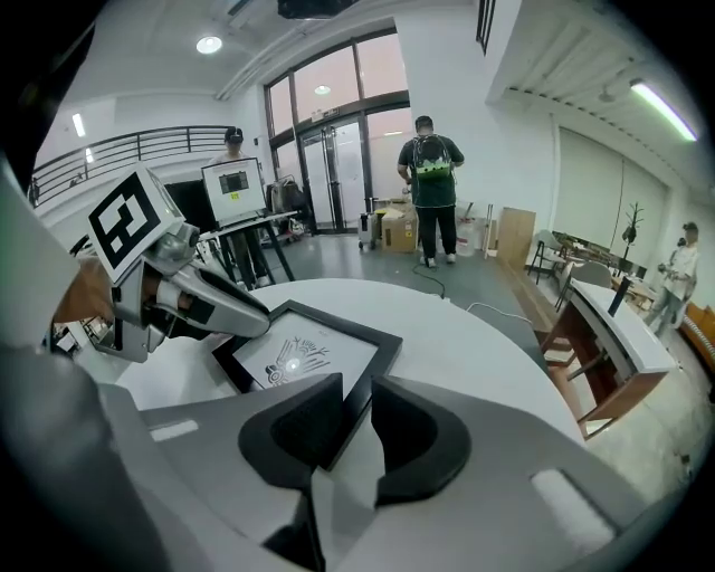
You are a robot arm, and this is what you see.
Let me know the depth of the monitor near (x=235, y=182). Give it in m.
0.95
Along the viewing direction, how far away is the point at (x=381, y=257), in m?
2.34
Find the distance between the cardboard boxes near (x=394, y=229) and the point at (x=382, y=242). Give it in m.
0.29
Depth comparison between the cardboard boxes near (x=394, y=229) and the point at (x=311, y=173): which is farther?
point at (x=311, y=173)
Estimate the distance between the camera and the point at (x=322, y=225). Give it in m.
3.99
